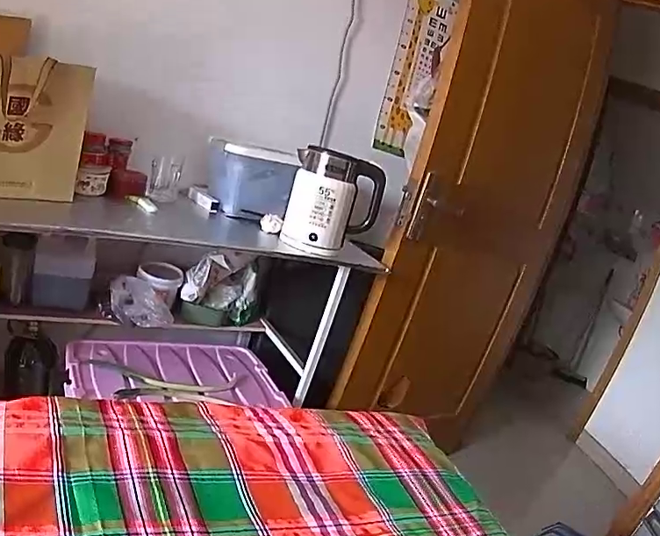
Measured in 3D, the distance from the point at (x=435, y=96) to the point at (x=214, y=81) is 59 centimetres.
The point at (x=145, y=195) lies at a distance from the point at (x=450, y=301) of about 91 centimetres.
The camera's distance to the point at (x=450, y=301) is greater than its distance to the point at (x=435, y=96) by 30 centimetres.
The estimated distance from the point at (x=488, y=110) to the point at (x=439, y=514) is 115 centimetres.
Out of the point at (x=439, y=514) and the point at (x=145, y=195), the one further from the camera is the point at (x=145, y=195).
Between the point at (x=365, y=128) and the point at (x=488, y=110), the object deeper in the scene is the point at (x=365, y=128).
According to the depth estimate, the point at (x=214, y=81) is 143 centimetres from the camera.
